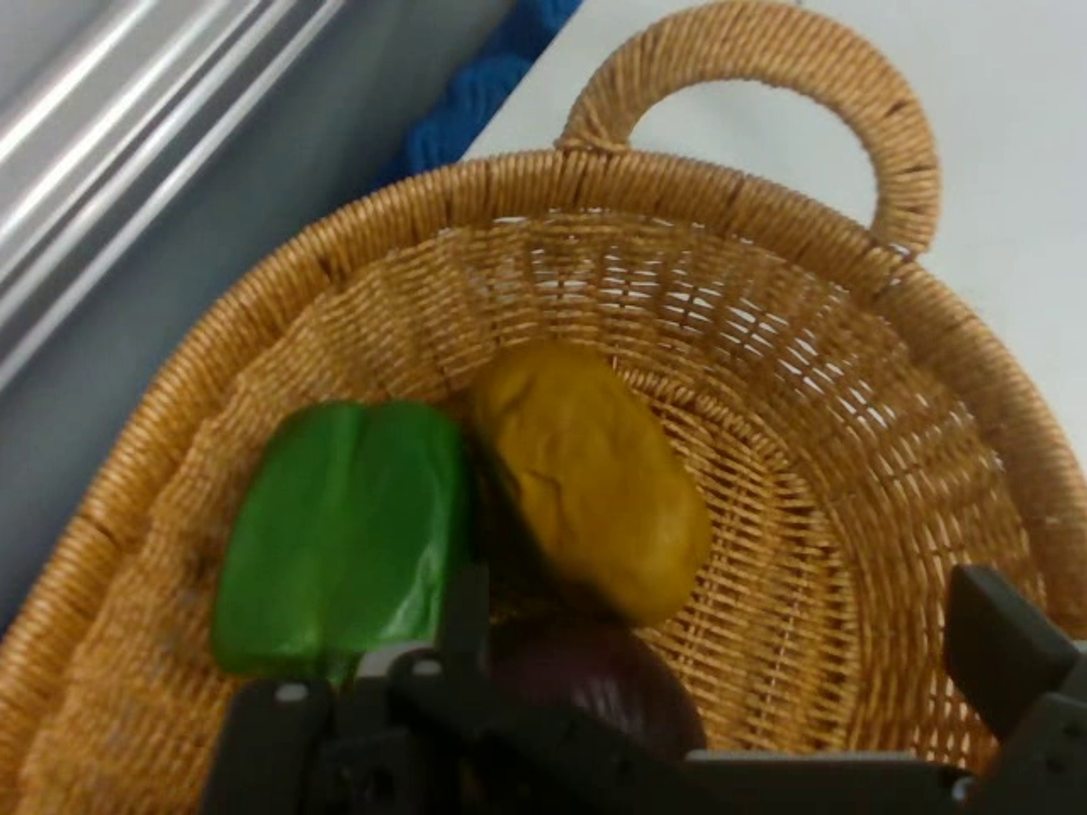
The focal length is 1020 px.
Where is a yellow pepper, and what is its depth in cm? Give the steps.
Location: (586, 474)
Edge pixels: (513, 351), (675, 612)
Size in pixels = √((675 - 513)² + (612 - 351)²) = 307 px
Real size ≈ 9.0 cm
Distance = focal length × real size / size in pixels = 1020 × 9.0 / 307 = 29.9 cm
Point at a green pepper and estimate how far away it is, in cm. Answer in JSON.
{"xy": [350, 533], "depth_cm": 27.1}
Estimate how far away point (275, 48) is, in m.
0.510
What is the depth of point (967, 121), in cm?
41.0
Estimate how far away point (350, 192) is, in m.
0.751
